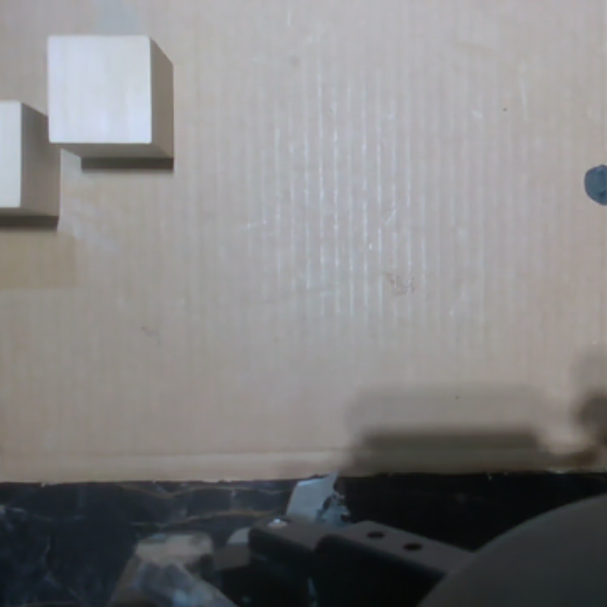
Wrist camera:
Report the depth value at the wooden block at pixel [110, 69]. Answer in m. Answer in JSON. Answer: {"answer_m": 0.360}
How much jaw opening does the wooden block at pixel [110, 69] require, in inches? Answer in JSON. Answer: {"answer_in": 2.3}
